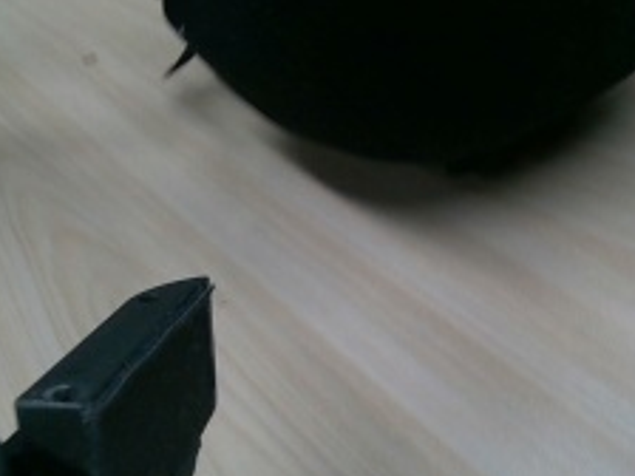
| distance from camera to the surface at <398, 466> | 14.4 cm. |
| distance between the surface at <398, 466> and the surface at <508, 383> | 3.5 cm. |
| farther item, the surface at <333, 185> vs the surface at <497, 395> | The surface at <333, 185>. |
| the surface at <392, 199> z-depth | 21.6 cm. |
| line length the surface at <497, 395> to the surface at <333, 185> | 10.7 cm. |
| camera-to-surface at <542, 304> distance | 16.8 cm. |
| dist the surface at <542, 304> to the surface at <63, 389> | 13.6 cm. |
